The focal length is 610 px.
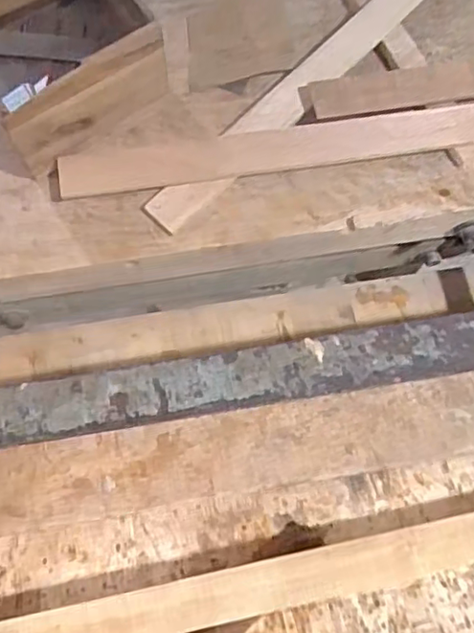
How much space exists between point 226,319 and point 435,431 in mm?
213

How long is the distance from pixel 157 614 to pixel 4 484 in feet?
0.476

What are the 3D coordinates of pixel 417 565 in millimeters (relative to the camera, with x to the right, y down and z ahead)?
(134, 185, 470)

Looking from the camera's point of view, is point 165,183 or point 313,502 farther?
point 313,502

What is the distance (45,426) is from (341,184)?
0.290 metres

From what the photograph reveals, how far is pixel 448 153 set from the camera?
1.593ft

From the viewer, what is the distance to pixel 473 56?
0.510 m

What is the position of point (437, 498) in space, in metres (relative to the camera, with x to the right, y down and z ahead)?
(0.171, 0.155, 0.536)

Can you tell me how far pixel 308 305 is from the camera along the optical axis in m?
0.579

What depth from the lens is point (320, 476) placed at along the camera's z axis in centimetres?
44.2

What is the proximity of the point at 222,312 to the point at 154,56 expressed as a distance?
23.7cm

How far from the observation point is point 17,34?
486 millimetres

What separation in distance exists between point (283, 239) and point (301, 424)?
0.139 metres

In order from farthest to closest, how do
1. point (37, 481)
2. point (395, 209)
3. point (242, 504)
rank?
point (242, 504) → point (395, 209) → point (37, 481)

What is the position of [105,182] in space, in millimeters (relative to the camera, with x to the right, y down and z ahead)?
(-102, -104, 466)

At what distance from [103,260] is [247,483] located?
19.4 cm

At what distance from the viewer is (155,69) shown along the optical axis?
0.449m

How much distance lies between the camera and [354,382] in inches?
18.07

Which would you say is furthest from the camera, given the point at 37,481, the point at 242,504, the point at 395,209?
the point at 242,504

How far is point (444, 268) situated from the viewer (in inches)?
23.32

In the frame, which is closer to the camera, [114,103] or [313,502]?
[114,103]

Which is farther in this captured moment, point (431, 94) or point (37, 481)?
point (431, 94)

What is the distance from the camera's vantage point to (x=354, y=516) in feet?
1.739
